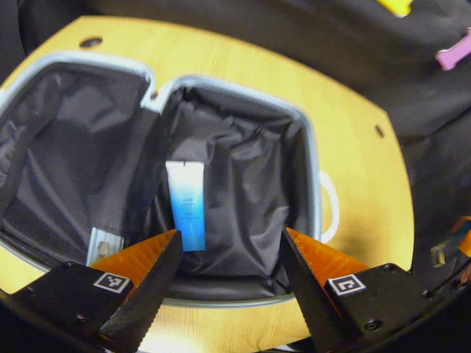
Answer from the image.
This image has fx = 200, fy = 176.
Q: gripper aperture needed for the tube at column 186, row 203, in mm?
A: ~38 mm
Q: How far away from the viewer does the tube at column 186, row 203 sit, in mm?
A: ~216 mm
